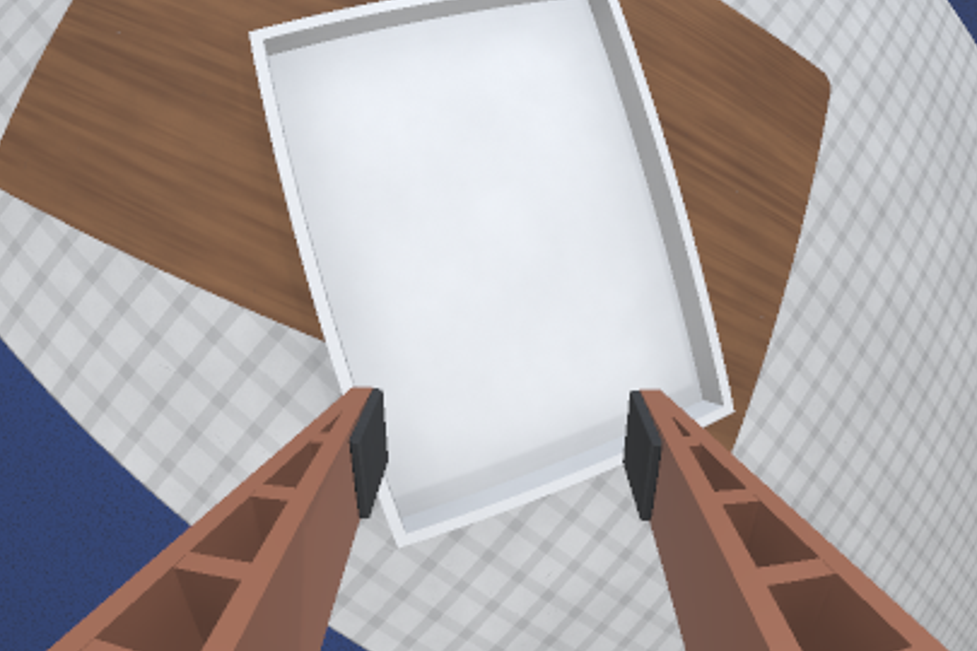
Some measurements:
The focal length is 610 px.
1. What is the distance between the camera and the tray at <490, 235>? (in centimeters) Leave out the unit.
32.8
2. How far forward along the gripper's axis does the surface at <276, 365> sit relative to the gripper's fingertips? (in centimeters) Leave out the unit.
16.4
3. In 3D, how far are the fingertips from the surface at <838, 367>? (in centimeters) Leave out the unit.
36.7
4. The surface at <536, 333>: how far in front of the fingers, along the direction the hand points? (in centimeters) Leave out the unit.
20.1
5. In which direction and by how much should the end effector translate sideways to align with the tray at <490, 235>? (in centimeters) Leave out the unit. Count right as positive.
-0.9
